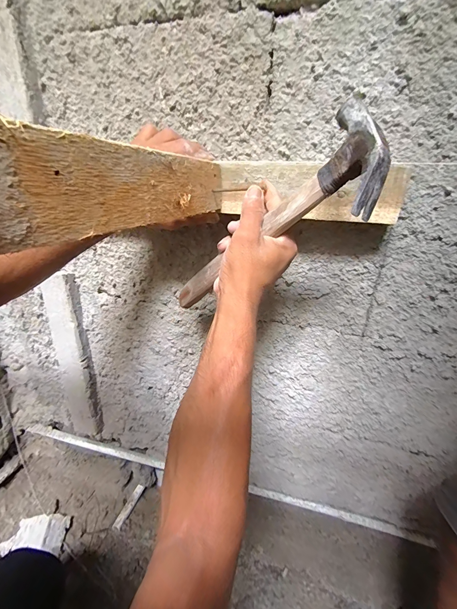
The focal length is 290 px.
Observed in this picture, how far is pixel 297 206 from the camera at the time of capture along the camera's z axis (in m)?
0.285

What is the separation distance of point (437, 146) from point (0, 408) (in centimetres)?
104.7

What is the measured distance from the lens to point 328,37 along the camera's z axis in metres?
0.330

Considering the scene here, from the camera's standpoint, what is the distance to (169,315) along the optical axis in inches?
21.12

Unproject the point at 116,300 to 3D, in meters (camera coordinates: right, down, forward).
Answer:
(-0.221, -0.007, 0.567)

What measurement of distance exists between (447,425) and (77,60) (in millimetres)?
789

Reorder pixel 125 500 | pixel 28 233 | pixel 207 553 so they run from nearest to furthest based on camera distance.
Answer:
pixel 28 233
pixel 207 553
pixel 125 500

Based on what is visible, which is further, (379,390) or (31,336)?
(31,336)

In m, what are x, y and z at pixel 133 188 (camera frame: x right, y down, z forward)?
(-0.069, -0.084, 0.208)

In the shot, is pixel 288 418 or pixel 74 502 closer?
pixel 288 418

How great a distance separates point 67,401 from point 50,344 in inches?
6.36

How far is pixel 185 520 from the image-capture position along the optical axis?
0.267 m

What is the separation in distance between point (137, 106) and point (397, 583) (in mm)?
1018

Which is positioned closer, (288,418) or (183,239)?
(183,239)

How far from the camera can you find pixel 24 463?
0.846 m

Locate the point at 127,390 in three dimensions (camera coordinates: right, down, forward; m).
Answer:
(-0.229, 0.197, 0.652)

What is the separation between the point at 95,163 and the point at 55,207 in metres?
0.042

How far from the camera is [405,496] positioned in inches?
20.86

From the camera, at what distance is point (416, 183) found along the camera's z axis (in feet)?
1.158

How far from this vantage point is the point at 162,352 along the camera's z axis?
0.571 meters

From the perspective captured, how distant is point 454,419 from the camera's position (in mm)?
447

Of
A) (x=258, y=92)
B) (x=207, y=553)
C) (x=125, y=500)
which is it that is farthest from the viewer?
(x=125, y=500)

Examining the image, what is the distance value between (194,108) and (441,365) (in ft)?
1.685
